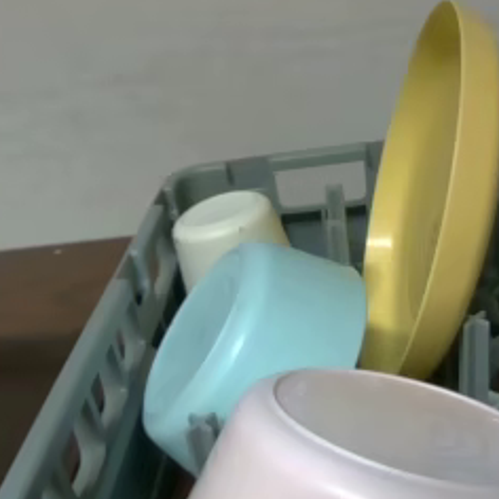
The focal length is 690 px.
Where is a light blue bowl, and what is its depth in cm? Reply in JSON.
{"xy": [269, 318], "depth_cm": 26.1}
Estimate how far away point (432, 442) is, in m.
0.183
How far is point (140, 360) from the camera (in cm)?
33.8
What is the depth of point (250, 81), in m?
0.566
